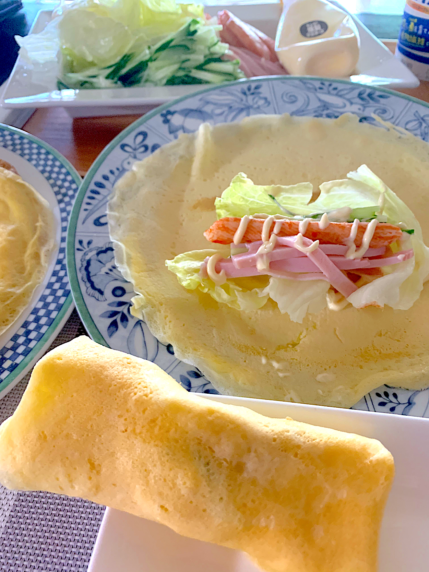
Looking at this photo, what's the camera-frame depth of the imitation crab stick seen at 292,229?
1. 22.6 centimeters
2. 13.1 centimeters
1.
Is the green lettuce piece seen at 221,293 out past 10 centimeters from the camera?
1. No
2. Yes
2.
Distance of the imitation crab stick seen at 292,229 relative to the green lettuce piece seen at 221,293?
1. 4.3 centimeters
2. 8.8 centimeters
1.
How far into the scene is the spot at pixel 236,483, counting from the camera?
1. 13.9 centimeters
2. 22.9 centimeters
1.
